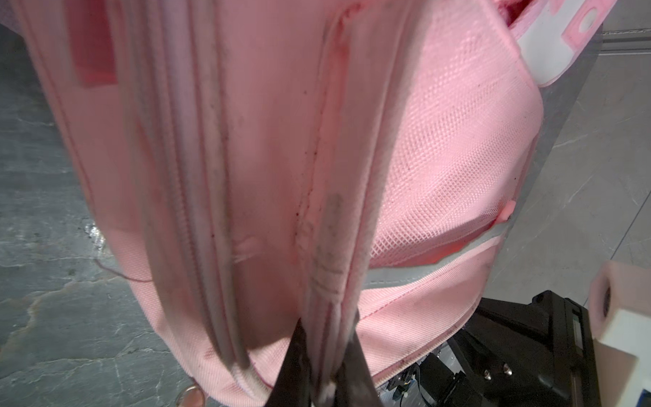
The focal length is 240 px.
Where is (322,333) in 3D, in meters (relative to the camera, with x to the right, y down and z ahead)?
(-0.001, 0.032, 0.065)

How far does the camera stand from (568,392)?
146 millimetres

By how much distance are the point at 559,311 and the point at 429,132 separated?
0.636ft

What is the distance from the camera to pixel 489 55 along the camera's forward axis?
0.069 m

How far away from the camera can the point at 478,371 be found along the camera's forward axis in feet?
0.612

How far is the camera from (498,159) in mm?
105

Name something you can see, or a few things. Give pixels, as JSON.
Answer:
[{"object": "raised zip ridge", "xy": [327, 251]}]

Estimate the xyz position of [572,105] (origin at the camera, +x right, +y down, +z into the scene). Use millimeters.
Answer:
(601, -223, 581)

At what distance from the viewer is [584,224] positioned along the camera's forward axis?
596 mm

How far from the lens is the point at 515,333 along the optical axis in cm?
16.9

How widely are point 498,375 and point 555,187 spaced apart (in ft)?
2.274

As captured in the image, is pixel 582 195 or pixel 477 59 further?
pixel 582 195

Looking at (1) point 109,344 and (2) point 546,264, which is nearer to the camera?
(1) point 109,344

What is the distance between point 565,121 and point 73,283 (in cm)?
95.7

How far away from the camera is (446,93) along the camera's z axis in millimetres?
68

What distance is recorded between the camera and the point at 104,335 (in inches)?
5.86

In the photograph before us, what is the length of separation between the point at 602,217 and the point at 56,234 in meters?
0.912

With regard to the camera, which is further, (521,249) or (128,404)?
(521,249)
